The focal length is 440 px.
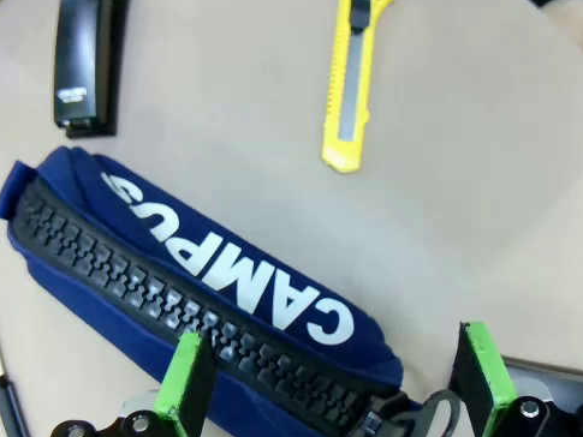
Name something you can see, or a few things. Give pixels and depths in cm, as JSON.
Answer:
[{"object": "navy pouch", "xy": [200, 292], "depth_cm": 17.2}, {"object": "knife", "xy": [358, 69], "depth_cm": 25.7}, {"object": "stapler", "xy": [85, 39], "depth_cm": 21.0}]

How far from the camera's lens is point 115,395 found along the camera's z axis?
0.230 meters

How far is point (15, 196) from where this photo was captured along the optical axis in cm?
18.4

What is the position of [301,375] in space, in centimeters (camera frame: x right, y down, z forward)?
(0.4, 6.3, 17.0)

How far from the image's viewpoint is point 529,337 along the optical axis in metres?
0.252

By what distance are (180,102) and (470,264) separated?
202 mm

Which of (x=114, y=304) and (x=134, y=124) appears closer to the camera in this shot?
(x=114, y=304)

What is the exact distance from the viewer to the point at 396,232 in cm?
25.3

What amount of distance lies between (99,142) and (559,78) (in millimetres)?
325

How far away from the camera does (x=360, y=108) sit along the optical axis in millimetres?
256

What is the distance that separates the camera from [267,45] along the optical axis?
0.260 meters

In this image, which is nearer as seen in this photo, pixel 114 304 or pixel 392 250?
pixel 114 304

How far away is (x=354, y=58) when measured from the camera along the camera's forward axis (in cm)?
25.9

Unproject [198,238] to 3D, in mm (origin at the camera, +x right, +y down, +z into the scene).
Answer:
(-49, 10, 229)

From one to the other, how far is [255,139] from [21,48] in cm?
18.2

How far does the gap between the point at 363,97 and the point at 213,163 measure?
0.321 ft

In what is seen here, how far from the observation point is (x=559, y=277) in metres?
0.258

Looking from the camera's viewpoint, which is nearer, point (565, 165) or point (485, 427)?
point (485, 427)
